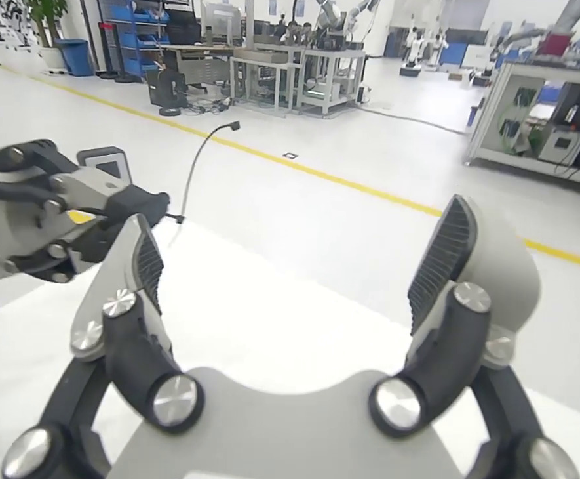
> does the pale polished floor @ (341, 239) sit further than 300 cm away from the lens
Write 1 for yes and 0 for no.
0
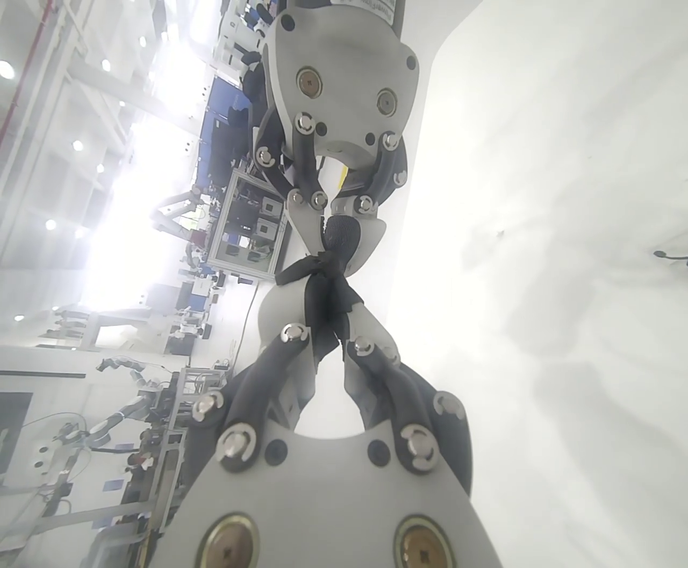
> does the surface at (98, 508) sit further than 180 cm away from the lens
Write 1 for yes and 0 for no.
1
